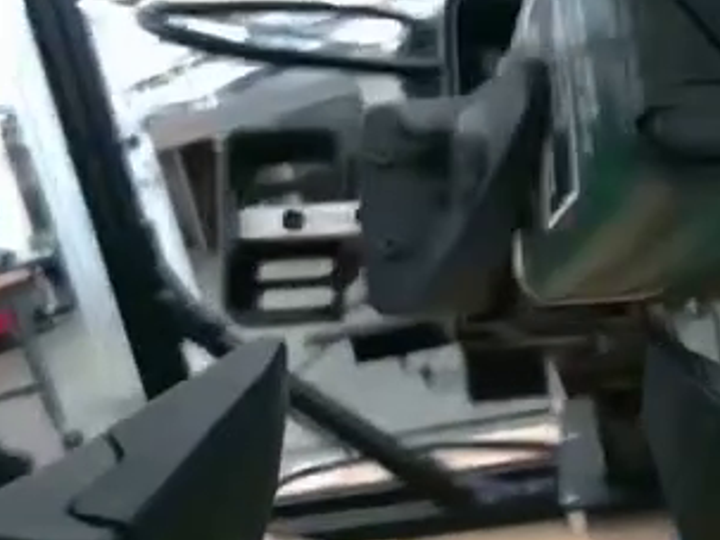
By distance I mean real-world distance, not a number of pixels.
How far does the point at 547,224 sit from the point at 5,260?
417.9 cm

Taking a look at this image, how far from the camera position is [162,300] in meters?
0.635

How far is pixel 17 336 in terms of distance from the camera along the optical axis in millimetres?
3868

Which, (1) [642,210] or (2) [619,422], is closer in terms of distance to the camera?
(1) [642,210]

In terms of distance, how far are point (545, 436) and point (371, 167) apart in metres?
0.551

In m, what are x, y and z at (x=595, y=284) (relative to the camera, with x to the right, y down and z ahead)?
(0.044, 0.003, 0.142)

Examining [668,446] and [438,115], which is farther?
[438,115]

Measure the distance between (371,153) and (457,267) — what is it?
0.043 m

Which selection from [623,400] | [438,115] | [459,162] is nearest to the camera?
[459,162]

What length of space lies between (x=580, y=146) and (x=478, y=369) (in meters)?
0.220

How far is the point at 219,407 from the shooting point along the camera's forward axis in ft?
0.273

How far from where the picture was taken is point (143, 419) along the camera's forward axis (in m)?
0.080

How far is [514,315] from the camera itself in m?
0.215

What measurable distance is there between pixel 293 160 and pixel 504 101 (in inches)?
3.69

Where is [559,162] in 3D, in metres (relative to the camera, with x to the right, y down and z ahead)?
(0.033, -0.018, 0.124)

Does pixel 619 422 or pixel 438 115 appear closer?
pixel 438 115

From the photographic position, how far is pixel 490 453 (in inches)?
27.09

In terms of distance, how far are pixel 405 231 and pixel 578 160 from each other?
88 mm

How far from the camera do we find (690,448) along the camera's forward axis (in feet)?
0.294

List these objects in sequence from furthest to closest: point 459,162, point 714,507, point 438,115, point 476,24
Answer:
1. point 476,24
2. point 438,115
3. point 459,162
4. point 714,507

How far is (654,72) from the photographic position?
0.089 metres

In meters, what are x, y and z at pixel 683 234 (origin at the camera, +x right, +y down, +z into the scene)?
(0.048, -0.005, 0.111)

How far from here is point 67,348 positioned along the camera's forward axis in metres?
4.453
